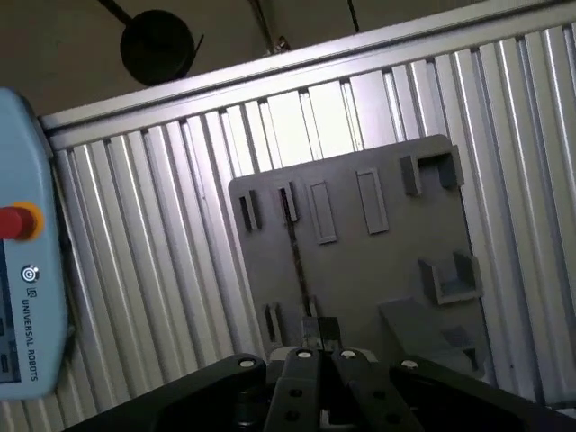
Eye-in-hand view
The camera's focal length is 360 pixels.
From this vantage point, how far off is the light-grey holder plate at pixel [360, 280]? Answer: Somewhere near 0.333 m.
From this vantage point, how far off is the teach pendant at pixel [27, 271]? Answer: Somewhere near 0.326 m.
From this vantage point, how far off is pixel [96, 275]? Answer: Somewhere near 0.357 m.
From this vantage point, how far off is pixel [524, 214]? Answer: Somewhere near 0.323 m.
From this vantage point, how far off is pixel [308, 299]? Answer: Somewhere near 0.329 m.
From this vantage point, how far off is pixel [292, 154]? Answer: Somewhere near 0.335 m.
